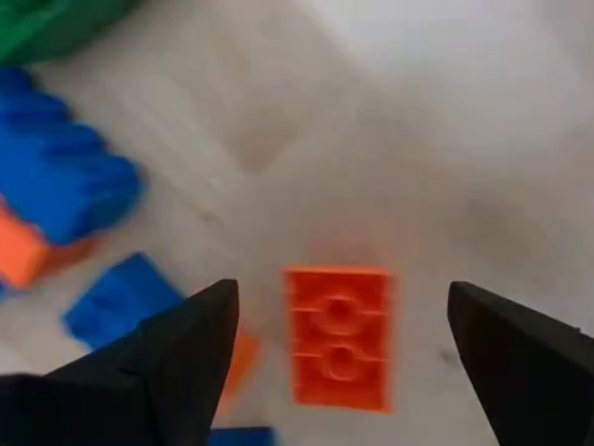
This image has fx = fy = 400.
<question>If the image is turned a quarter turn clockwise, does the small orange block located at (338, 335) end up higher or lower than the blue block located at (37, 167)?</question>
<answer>lower</answer>
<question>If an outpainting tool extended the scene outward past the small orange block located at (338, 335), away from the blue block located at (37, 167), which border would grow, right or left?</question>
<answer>right</answer>
